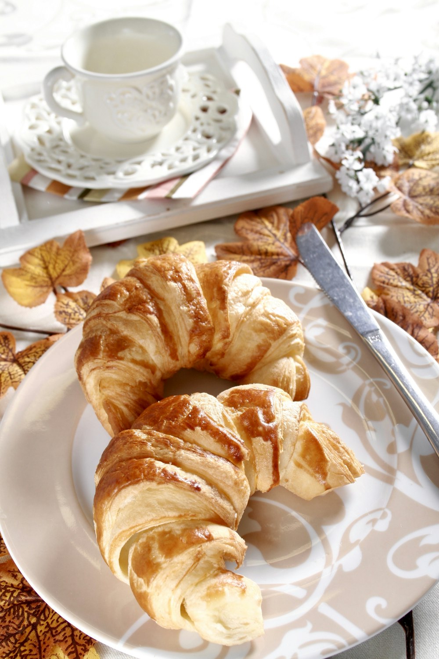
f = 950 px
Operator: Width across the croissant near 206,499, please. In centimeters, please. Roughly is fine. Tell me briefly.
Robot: Edge to edge, the croissant near 206,499 spans 12 centimeters.
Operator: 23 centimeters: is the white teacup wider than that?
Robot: Nope.
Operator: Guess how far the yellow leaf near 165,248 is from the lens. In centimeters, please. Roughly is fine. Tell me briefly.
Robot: From the lens, the yellow leaf near 165,248 is about 61 centimeters away.
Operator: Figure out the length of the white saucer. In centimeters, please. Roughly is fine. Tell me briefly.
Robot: At its longest, the white saucer measures roughly 15 centimeters.
